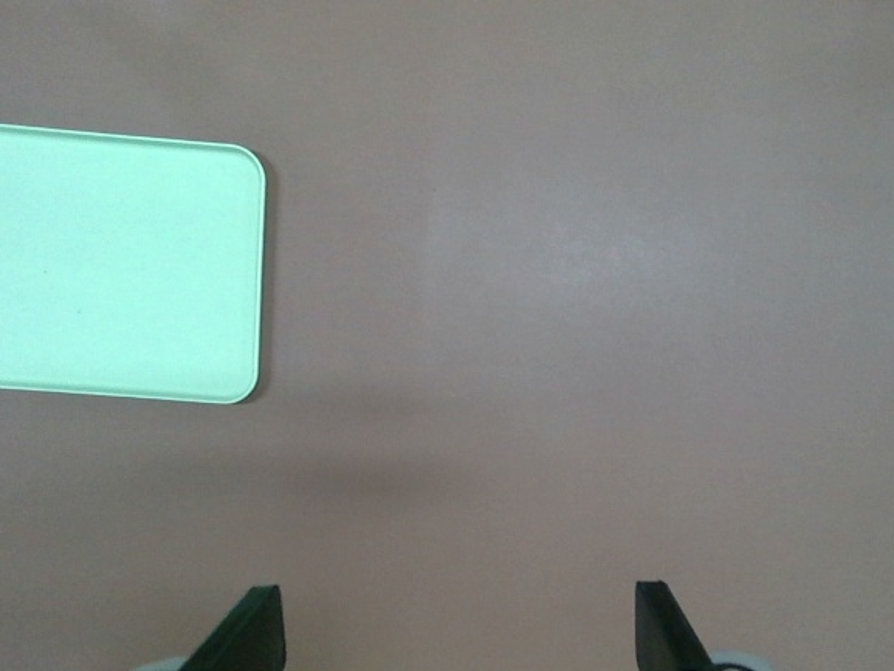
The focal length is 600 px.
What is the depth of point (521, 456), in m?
0.648
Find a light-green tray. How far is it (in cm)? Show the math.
Location: (132, 233)
Opposite edges: (123, 393), (134, 136)
Size in pixels = sqrt((134 - 123)**2 + (393 - 136)**2) = 257 px
Actual size ~ 26.4 cm
Depth = focal length * actual size / size in pixels = 600 * 26.4 / 257 = 61.6 cm
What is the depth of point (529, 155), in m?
0.617
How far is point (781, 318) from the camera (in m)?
0.640
